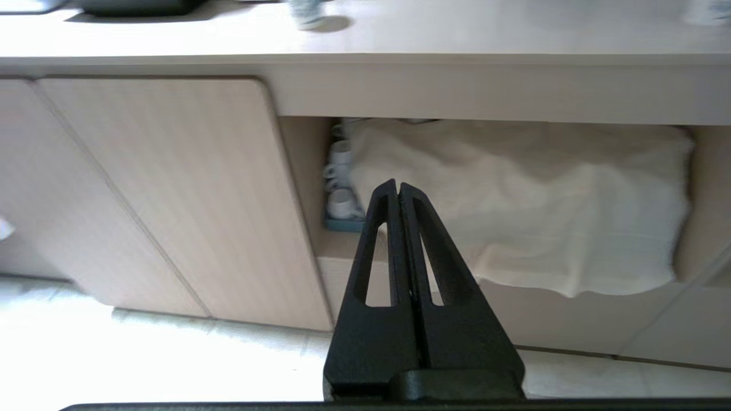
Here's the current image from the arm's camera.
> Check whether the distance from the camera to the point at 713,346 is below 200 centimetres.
yes
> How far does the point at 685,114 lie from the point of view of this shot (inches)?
Estimated at 20.1 inches.
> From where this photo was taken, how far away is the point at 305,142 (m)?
0.752 metres, roughly.
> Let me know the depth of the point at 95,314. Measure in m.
It's about 1.288 metres away.
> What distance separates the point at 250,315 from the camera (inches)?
The depth is 44.8 inches.
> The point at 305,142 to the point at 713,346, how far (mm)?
Roughly 1105 millimetres in a straight line.
